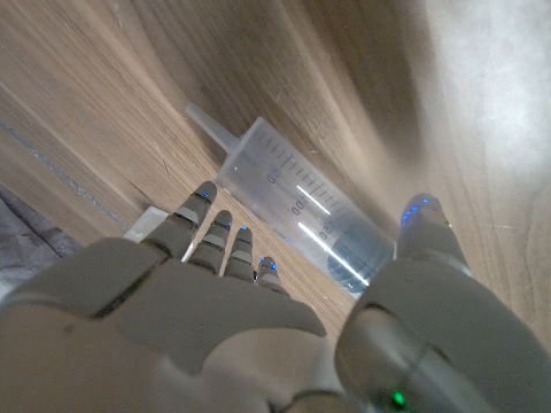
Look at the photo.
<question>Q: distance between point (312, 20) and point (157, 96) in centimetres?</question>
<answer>12.3 centimeters</answer>
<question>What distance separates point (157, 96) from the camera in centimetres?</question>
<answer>18.9 centimeters</answer>
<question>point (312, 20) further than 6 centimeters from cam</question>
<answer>yes</answer>
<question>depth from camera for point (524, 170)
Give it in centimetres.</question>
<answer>13.7 centimeters</answer>
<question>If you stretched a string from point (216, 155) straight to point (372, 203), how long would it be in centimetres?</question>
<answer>12.4 centimeters</answer>
